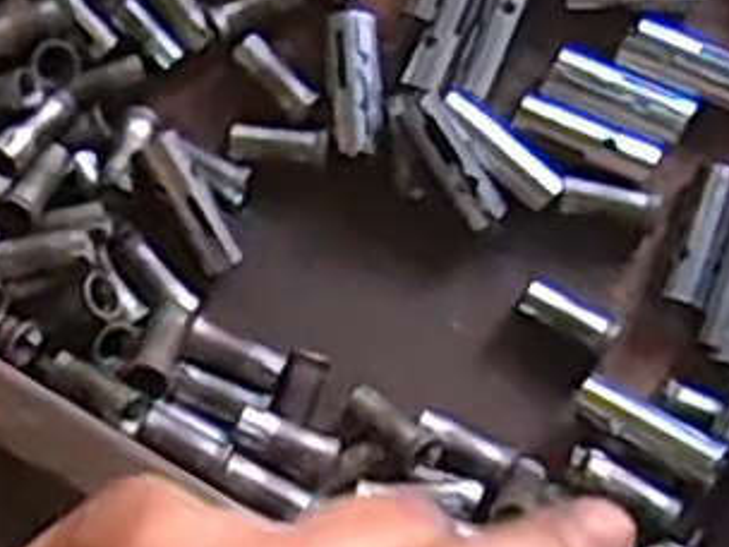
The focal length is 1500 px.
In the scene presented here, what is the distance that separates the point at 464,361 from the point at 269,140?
0.242 ft

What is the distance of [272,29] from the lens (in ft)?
1.258

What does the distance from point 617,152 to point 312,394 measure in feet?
0.321

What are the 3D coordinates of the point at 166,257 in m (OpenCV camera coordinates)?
(-0.049, -0.004, 0.367)

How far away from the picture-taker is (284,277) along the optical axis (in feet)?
1.229

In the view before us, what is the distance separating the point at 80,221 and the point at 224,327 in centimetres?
4.4

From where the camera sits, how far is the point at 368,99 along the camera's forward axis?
375mm

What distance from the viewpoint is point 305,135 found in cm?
37.3

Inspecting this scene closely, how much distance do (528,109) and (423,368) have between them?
2.78 inches

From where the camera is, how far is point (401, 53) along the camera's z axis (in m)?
0.384

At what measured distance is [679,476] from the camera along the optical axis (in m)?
0.360

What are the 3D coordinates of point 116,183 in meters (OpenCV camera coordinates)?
(-0.060, -0.022, 0.362)

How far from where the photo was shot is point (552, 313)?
371 mm

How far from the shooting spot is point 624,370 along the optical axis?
0.381 meters

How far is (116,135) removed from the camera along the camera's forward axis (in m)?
0.371

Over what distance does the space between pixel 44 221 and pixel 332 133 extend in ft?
0.246

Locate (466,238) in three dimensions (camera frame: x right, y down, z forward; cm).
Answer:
(2.6, -0.9, 38.6)
